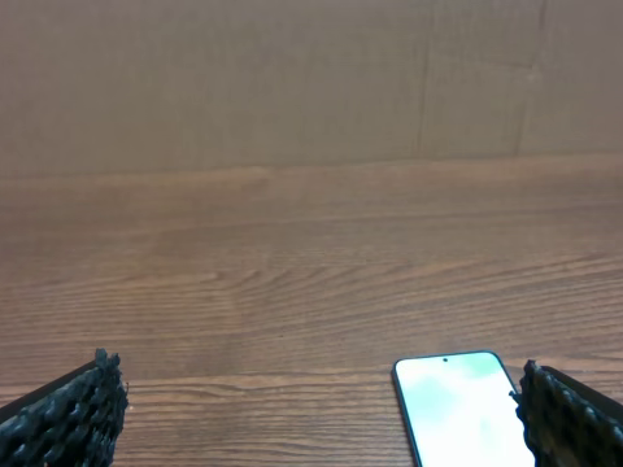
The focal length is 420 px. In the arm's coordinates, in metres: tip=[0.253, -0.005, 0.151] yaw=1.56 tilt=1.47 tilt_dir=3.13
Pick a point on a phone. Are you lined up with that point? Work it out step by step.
Phone: at (461, 409)
Spot straight below the gripper: below the picture
Gap right in the picture ≈ 0.085 m
Gap up in the picture ≈ 0.104 m
Picture right, in the arm's axes = (cos(yaw), sin(yaw)) = (cos(1.56), sin(1.56)) = (0.011, 1.000)
Picture up, in the arm's axes = (-sin(yaw), cos(yaw)) = (-1.000, 0.011)
Move = gap right · picture right + gap up · picture up = 0.085 · (0.011, 1.000) + 0.104 · (-1.000, 0.011) = (-0.103, 0.086) m
New position = tip + move = (0.253, -0.005) + (-0.103, 0.086) = (0.150, 0.081) m
Length of the move = √((-0.103)² + 0.086²) = 0.134 m
Lined up (within 0.02 m)? 0.134 ≥ 0.02, so no
